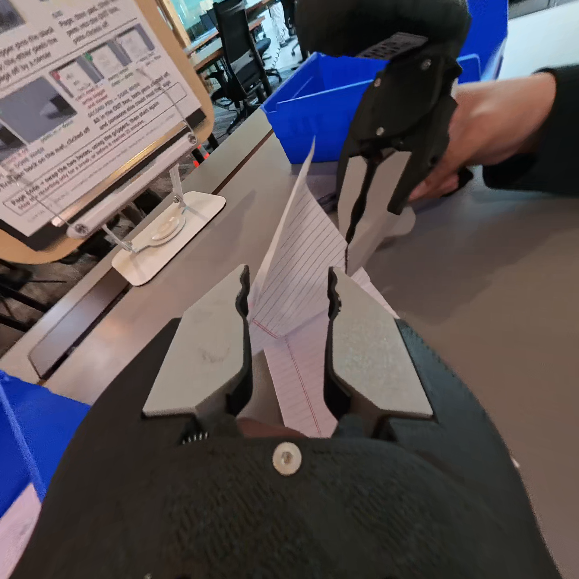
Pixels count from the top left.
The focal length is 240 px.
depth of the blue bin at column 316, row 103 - 13.1 inches
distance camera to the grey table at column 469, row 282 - 8.4 inches
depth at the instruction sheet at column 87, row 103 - 11.1 inches
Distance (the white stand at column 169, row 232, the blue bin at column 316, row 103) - 12.6 inches
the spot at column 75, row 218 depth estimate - 11.6 inches
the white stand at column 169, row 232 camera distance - 17.7 inches
